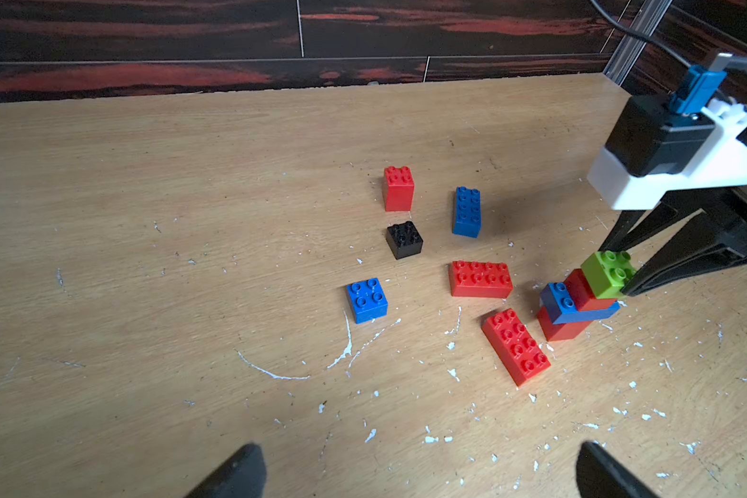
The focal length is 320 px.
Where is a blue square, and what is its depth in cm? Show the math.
Position in the image: (366, 300)
Endpoints: (351, 305), (385, 294)
Size in pixels = sqrt((385 - 351)**2 + (305 - 294)**2) = 36 px
Physical size ~ 3.3 cm
Distance from the camera = focal length * physical size / size in pixels = 320 * 3.3 / 36 = 29.3 cm
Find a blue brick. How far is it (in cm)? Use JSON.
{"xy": [561, 304], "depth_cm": 28.8}
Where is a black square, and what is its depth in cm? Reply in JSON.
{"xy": [403, 239], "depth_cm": 35.2}
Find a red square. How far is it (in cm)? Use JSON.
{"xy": [398, 189], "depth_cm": 37.6}
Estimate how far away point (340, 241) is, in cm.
36.1
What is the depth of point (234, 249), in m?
0.334
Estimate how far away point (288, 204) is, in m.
0.380
